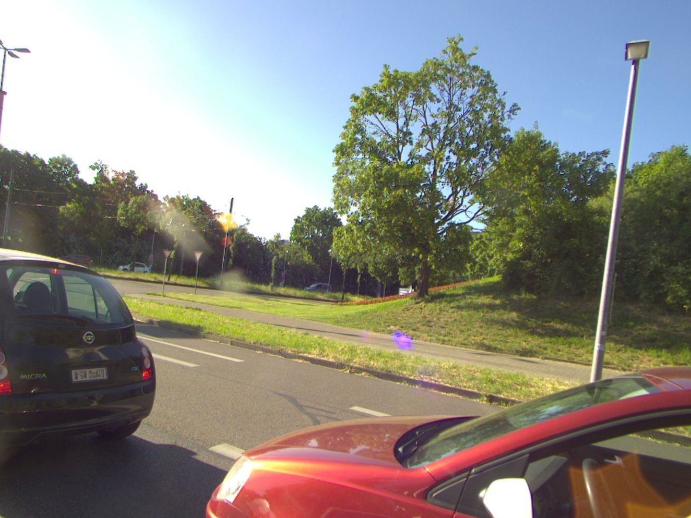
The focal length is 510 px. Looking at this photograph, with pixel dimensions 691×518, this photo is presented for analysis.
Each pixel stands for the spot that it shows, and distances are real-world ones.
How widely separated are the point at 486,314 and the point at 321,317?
305 inches

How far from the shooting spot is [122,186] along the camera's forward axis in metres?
72.2

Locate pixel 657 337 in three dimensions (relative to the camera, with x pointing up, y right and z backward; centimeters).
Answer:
(-238, 965, -1701)

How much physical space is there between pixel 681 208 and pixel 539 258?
16.6 ft

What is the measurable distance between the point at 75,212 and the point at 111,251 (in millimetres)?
8972

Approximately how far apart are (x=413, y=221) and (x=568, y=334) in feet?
21.6

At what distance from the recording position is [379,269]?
142ft

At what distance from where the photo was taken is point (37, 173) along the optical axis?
62.2m

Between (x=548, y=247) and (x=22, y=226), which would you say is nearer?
(x=548, y=247)

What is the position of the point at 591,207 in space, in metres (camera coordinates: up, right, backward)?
(2.18, 10.95, -24.59)

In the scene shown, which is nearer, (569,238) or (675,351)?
(675,351)

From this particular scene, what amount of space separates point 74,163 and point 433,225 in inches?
2735

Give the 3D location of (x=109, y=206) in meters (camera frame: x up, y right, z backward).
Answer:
(7.40, -34.62, -73.08)

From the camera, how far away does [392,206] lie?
66.3ft

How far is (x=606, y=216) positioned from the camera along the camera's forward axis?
2107cm

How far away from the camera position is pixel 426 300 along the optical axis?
24.5 m

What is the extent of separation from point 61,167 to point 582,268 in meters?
70.8

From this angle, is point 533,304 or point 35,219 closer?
point 533,304

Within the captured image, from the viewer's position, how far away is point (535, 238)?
23.7 m

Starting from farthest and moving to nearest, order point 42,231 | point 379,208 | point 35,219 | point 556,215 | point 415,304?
1. point 42,231
2. point 35,219
3. point 415,304
4. point 556,215
5. point 379,208

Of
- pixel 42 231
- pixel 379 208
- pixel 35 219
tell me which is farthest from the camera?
pixel 42 231

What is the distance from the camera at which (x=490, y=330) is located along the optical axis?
19.1 m

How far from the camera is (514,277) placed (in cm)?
2331
